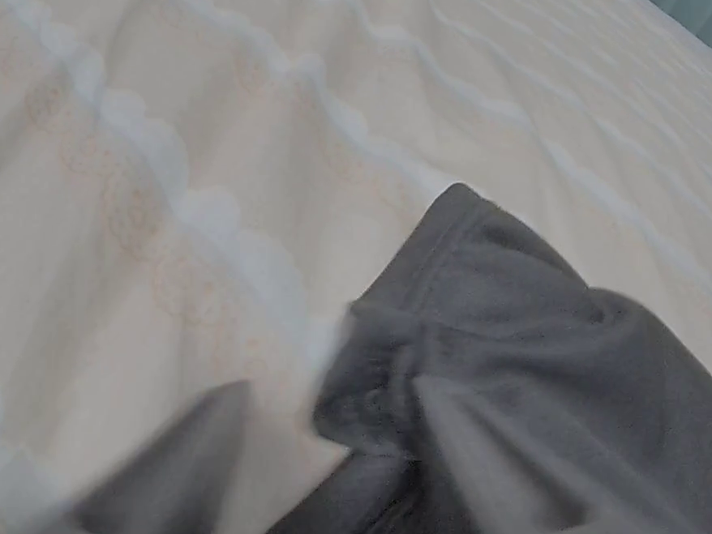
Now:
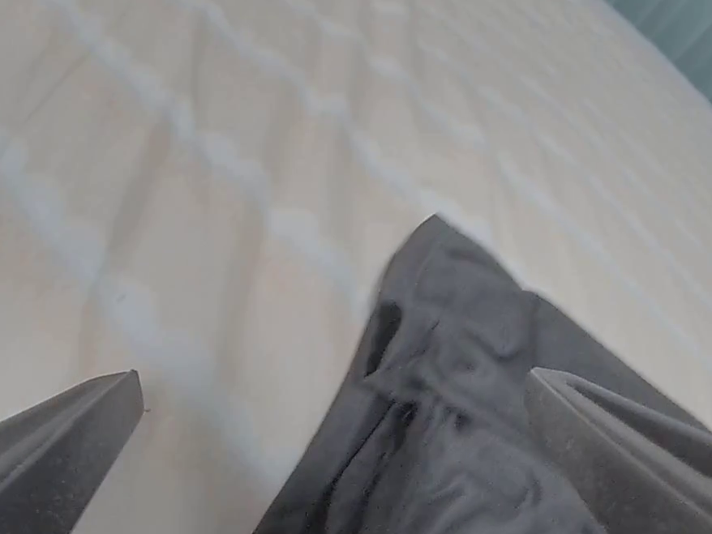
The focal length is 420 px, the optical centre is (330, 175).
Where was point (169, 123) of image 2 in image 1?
[66, 80]
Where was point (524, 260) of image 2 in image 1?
[591, 269]
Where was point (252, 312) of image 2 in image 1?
[98, 338]
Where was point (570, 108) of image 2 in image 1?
[634, 96]
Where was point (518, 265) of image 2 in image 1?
[581, 287]
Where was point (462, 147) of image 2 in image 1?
[492, 125]
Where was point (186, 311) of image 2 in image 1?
out of view
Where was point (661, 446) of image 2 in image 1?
on the gripper
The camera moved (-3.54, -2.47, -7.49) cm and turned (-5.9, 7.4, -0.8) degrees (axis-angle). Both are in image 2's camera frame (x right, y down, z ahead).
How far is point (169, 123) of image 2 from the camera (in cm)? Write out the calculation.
In image 1: (66, 80)
Lens distortion: too large to triangulate
Estimated depth ≈ 19.4 cm
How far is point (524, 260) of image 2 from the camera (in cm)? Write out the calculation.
In image 1: (591, 269)
Lens distortion: too large to triangulate
Estimated depth ≈ 23.5 cm
